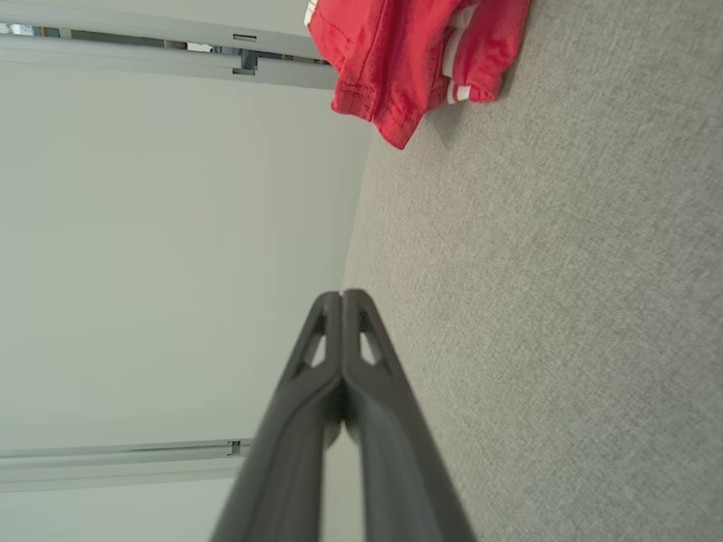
The offset in depth of pixel (322, 116) relative to pixel (702, 93) is 625 millimetres.
Measured point to point, the garment at (423, 8) and pixel (328, 213) are 651 millimetres apart.
The garment at (423, 8) has a depth from the camera of 213 millimetres.
Between pixel (328, 213) and pixel (708, 146), the object deeper in the scene is pixel (328, 213).
From the viewpoint, pixel (518, 396) is farther than pixel (601, 430) by approximately 40 millimetres.
